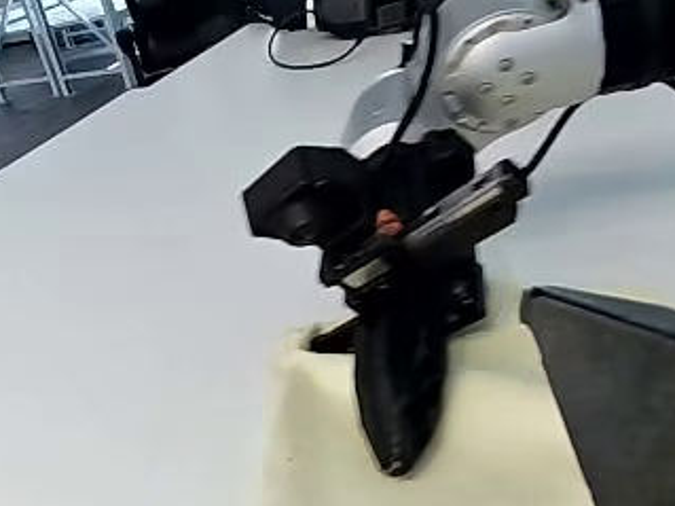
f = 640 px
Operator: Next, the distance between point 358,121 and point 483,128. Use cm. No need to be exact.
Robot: Around 7 centimeters.
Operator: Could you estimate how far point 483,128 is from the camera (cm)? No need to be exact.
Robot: I'd estimate 36 centimeters.
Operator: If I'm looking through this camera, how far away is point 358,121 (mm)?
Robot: Point 358,121 sits about 366 millimeters away.
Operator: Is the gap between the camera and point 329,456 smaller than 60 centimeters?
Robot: yes
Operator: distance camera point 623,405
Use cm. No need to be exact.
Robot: 7 centimeters.
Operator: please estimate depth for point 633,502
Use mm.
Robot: About 73 millimeters.
